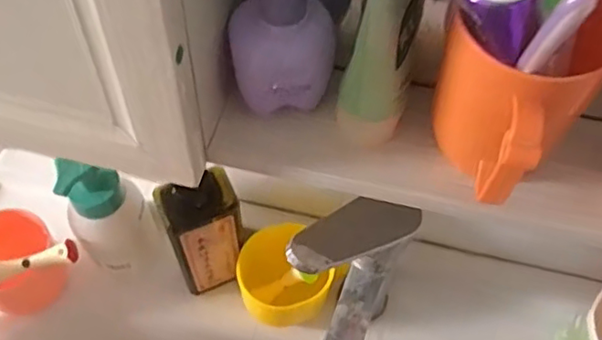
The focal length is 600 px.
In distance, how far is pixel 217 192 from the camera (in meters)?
0.476

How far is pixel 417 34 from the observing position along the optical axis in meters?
0.341

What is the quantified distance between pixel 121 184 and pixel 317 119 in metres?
0.212

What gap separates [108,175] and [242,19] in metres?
0.213

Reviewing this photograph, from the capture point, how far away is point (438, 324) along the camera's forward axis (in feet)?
2.071

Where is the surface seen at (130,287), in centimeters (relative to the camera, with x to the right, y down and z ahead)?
(-17.4, 12.0, 60.8)

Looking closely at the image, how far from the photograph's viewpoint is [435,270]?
609mm

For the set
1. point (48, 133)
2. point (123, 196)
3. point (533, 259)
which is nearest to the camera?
point (48, 133)

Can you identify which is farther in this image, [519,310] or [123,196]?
[519,310]

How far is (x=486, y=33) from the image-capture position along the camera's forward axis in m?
0.270

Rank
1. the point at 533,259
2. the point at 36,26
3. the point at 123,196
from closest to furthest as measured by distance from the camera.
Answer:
1. the point at 36,26
2. the point at 123,196
3. the point at 533,259

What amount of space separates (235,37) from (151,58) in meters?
0.072

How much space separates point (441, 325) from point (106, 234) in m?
0.353

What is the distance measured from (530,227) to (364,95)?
30.2cm

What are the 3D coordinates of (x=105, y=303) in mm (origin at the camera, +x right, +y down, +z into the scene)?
(-199, 136, 609)

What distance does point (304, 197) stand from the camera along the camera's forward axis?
1.648 feet

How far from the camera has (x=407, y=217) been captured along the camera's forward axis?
42.6cm

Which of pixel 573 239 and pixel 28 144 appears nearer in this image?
pixel 28 144

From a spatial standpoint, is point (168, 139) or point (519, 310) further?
point (519, 310)

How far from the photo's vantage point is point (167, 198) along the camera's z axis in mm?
471

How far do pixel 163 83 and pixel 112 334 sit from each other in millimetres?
418

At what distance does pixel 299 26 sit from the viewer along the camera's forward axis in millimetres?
337

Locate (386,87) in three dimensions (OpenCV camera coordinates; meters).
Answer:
(0.049, -0.047, 0.338)
